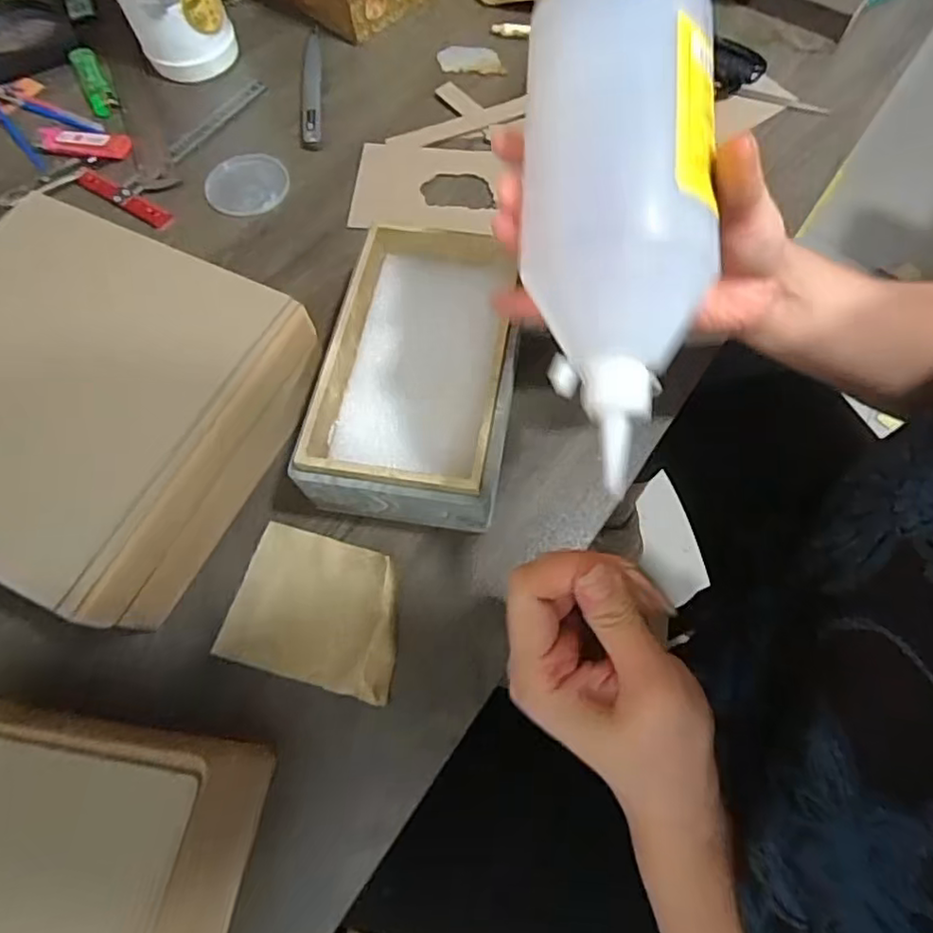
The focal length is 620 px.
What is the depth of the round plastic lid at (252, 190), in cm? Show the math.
Edges: (204, 186), (290, 186)
Physical size across the view ≈ 7.0 cm
Size in the image = 290 − 204 = 86 px
Distance from the camera = focal length × physical size / size in the image = 620 × 7.0 / 86 = 50.5 cm
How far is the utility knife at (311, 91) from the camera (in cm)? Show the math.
Edges: (312, 31), (310, 150)
Physical size across the view ≈ 10.6 cm
Size in the image = √((312 − 310)² + (150 − 31)²) = 119 px
Distance from the camera = focal length × physical size / size in the image = 620 × 10.6 / 119 = 55.2 cm
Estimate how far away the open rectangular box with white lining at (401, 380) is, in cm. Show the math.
Edges: (430, 231), (386, 522)
Physical size across the view ≈ 18.6 cm
Size in the image = √((430 − 386)² + (522 − 231)²) = 294 px
Distance from the camera = focal length × physical size / size in the image = 620 × 18.6 / 294 = 39.2 cm
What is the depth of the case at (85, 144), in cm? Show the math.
Edges: (40, 140), (132, 150)
Physical size across the view ≈ 7.6 cm
Size in the image = √((132 − 40)² + (150 − 140)²) = 93 px
Distance from the camera = focal length × physical size / size in the image = 620 × 7.6 / 93 = 50.7 cm
